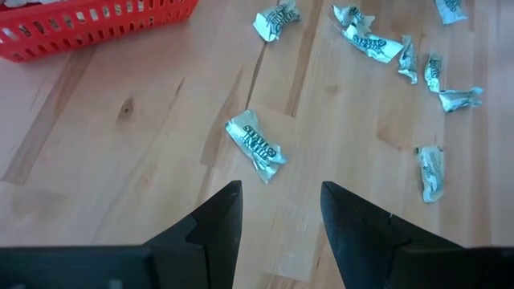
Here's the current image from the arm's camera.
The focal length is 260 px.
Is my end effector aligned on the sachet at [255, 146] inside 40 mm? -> Yes
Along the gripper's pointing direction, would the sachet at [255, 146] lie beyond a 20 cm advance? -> No
